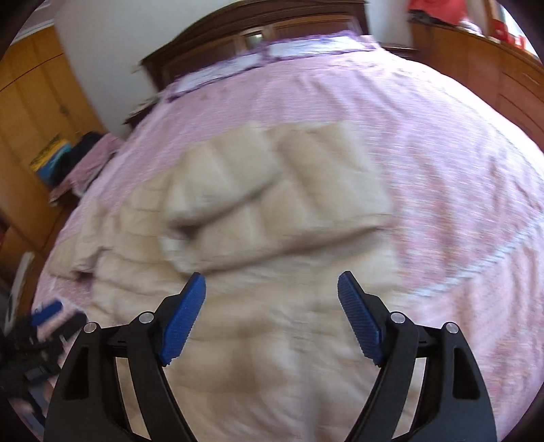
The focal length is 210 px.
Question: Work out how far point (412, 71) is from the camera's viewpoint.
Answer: 54.8 cm.

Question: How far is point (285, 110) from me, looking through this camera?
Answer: 46.2 cm.

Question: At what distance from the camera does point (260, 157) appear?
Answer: 23.9 cm.

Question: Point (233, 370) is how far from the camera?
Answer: 14.0 cm.

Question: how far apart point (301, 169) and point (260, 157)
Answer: 5.0 cm.

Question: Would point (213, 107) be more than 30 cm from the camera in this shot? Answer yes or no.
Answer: Yes.

